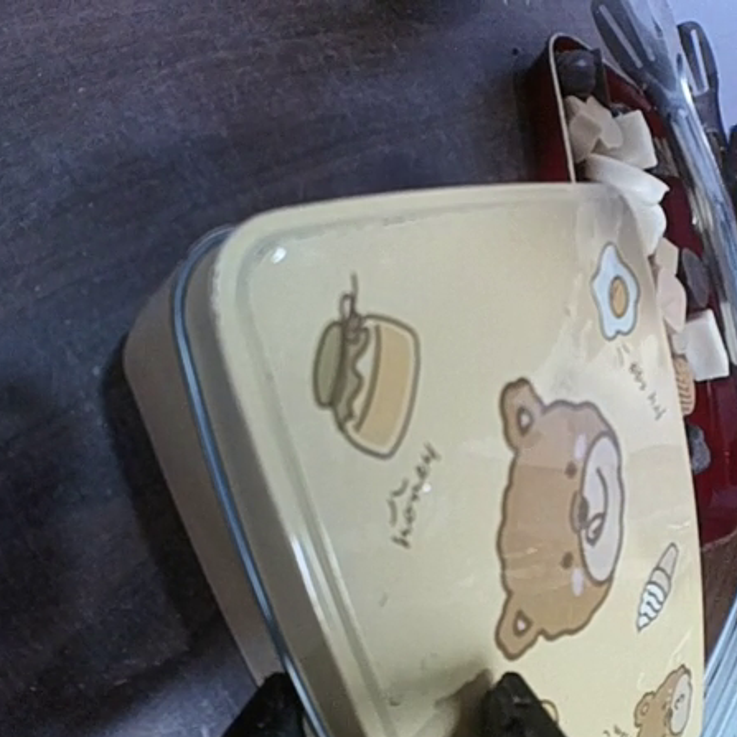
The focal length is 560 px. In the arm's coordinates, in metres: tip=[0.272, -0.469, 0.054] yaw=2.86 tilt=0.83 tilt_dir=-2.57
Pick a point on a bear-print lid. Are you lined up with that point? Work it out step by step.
Bear-print lid: pixel (436, 370)
Going straight down, the gripper lands at: (393, 700)
Offset right in the image ≈ -0.004 m
Offset up in the image ≈ 0.058 m
Image right, in the arm's axes = (cos(yaw), sin(yaw)) = (cos(2.86), sin(2.86)) = (-0.961, 0.278)
Image up, in the arm's axes = (-sin(yaw), cos(yaw)) = (-0.278, -0.961)
Move = offset right × image right + offset up × image up = -0.004 × (-0.961, 0.278) + 0.058 × (-0.278, -0.961) = (-0.012, -0.057) m
New position = tip + move = (0.272, -0.469) + (-0.012, -0.057) = (0.260, -0.526) m
Distance to move = √((-0.012)² + (-0.057)²) = 0.058 m
Lined up (within 0.02 m)? 0.058 ≥ 0.02, so no
